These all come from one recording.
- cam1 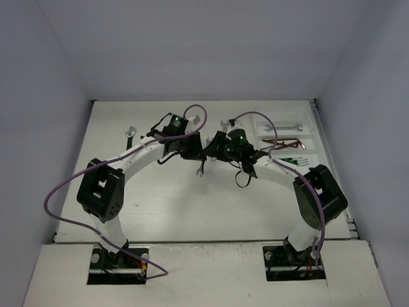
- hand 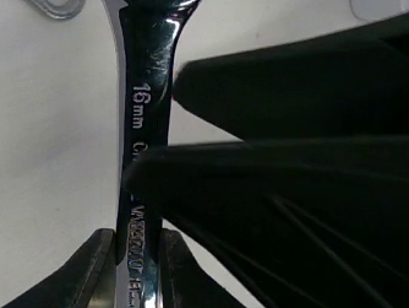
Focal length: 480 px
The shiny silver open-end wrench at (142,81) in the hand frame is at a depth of 12 cm.
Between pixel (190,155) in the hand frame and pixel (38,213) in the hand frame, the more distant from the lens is pixel (38,213) in the hand frame.
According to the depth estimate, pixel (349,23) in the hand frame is 35 cm from the camera.
